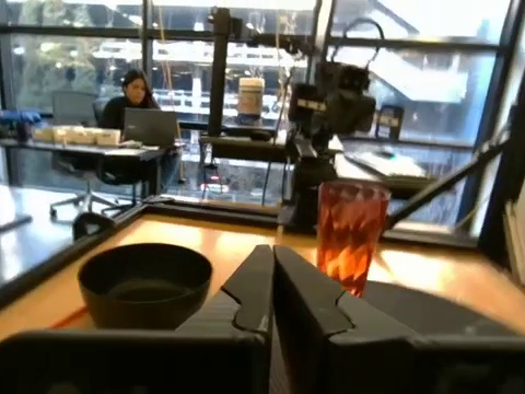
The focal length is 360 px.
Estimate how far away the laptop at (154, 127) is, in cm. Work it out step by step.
Physical span: about 34.3 cm
Edges: (125, 126), (176, 129)
Apparent span = sqrt((176 - 125)^2 + (129 - 126)^2) = 51 px
Distance = focal length * physical span / apparent span = 360 * 34.3 / 51 = 242.1 cm
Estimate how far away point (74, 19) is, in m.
3.354
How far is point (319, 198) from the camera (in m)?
0.477
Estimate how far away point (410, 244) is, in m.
0.742
